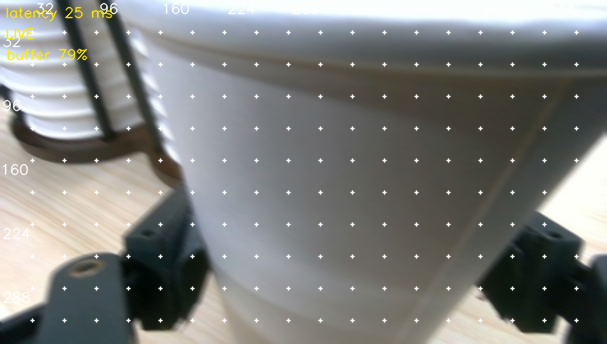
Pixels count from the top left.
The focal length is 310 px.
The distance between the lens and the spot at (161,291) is 66 mm.
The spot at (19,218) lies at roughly 165 mm from the camera.
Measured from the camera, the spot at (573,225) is 177 mm away.
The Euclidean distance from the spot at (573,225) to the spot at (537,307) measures 149 mm.
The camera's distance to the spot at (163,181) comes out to 188 mm.
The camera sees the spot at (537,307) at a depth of 69 mm.
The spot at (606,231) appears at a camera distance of 174 mm.
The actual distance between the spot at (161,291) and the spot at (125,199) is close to 133 mm.
